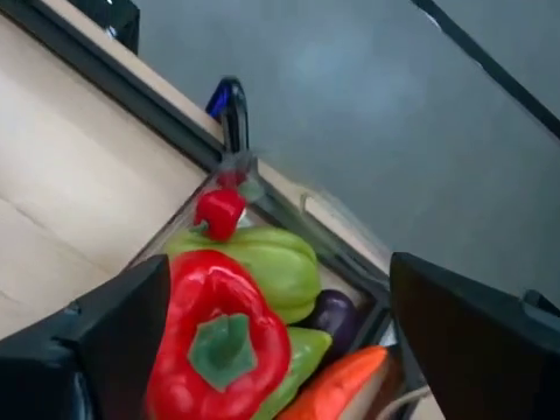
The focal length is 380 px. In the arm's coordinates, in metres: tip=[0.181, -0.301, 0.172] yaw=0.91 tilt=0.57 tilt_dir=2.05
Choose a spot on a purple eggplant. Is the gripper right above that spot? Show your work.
Purple eggplant: at (334, 314)
Where the gripper would land: (223, 275)
Gap right in the image ≈ 0.101 m
Gap up in the image ≈ -0.029 m
Image right, in the arm's axes = (cos(yaw), sin(yaw)) = (cos(0.91), sin(0.91)) = (0.614, 0.790)
Image up, in the arm's axes = (-sin(yaw), cos(yaw)) = (-0.790, 0.614)
Move = gap right × image right + gap up × image up = 0.101 × (0.614, 0.790) + (-0.029) × (-0.790, 0.614) = (0.085, 0.062) m
Goal = tip + move = (0.181, -0.301) + (0.085, 0.062) = (0.266, -0.239) m
Length of the move = √(0.085² + 0.062²) = 0.105 m
Lined up (within 0.02 m)? 0.105 ≥ 0.02, so no
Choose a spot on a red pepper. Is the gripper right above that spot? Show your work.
Red pepper: at (214, 330)
Where the gripper would land: (223, 275)
Gap right in the image ≈ -0.006 m
Gap up in the image ≈ -0.024 m
Image right, in the arm's axes = (cos(yaw), sin(yaw)) = (cos(0.91), sin(0.91)) = (0.614, 0.790)
Image up, in the arm's axes = (-sin(yaw), cos(yaw)) = (-0.790, 0.614)
Move = gap right × image right + gap up × image up = -0.006 × (0.614, 0.790) + (-0.024) × (-0.790, 0.614) = (0.015, -0.019) m
Goal = tip + move = (0.181, -0.301) + (0.015, -0.019) = (0.196, -0.320) m
Length of the move = √(0.015² + (-0.019)²) = 0.024 m
Lined up (within 0.02 m)? 0.024 ≥ 0.02, so no
